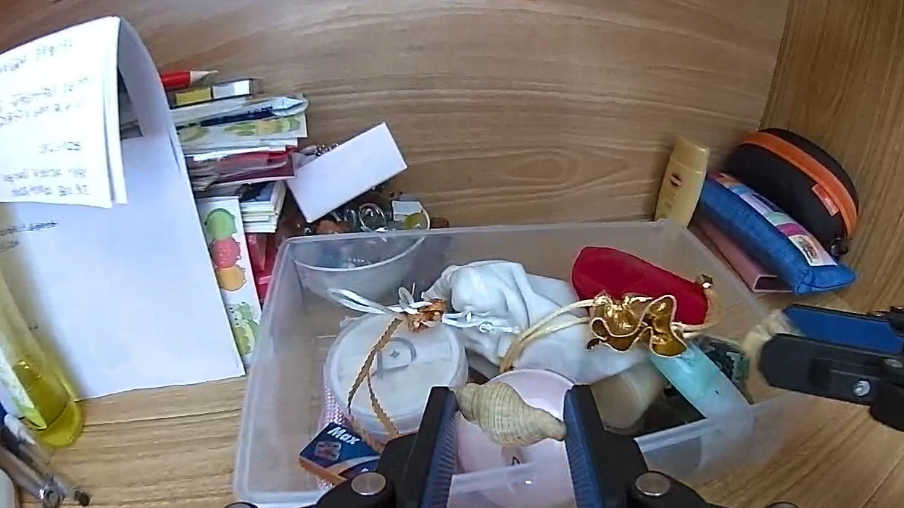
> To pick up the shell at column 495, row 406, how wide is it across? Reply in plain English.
To grasp the shell at column 495, row 406, the gripper must open about 14 mm.
